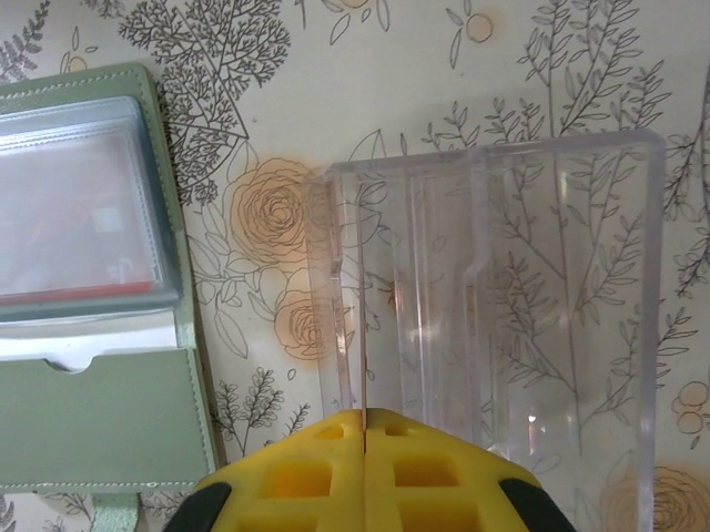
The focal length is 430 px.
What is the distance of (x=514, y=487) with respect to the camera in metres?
0.060

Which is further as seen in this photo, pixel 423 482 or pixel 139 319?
pixel 139 319

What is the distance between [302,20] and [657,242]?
0.449 feet

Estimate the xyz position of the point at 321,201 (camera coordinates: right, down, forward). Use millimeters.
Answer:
(-13, -22, 151)

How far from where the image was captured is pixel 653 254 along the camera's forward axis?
0.140 meters

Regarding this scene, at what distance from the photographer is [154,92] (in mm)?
151

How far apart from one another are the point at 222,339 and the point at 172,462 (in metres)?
0.053

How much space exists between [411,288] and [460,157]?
47 millimetres

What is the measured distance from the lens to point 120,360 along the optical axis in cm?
16.3

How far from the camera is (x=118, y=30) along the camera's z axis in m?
0.150

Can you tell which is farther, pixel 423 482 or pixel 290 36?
pixel 290 36

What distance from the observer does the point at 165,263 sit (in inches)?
5.99

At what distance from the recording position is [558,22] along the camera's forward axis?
132mm

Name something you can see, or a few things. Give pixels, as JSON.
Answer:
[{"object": "clear tray", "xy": [488, 150]}]

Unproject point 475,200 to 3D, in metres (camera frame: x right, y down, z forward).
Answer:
(0.039, -0.022, 0.144)

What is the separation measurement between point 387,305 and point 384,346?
1.5 centimetres

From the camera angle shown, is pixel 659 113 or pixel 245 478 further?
pixel 659 113

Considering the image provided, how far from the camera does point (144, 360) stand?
0.162 metres
